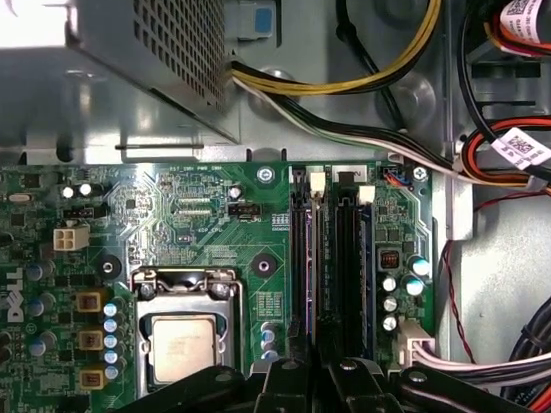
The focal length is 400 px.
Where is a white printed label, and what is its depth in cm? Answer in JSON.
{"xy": [518, 147], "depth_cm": 11.6}
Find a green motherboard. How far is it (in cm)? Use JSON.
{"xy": [102, 264], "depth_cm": 18.9}
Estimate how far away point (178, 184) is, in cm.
18.9
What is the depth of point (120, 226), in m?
0.189
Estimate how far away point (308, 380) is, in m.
0.106
